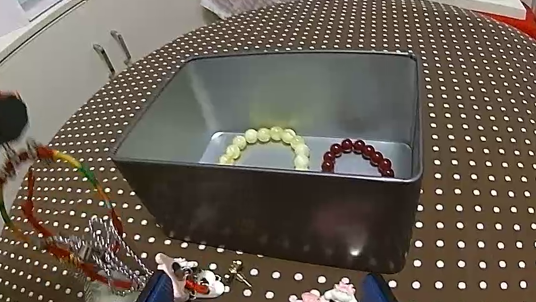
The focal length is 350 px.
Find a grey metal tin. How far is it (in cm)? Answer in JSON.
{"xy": [267, 210], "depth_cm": 15.0}
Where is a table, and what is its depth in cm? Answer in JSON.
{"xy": [523, 216], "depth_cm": 15.9}
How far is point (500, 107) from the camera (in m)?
0.217
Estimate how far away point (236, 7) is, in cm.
104.7
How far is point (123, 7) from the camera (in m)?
0.776
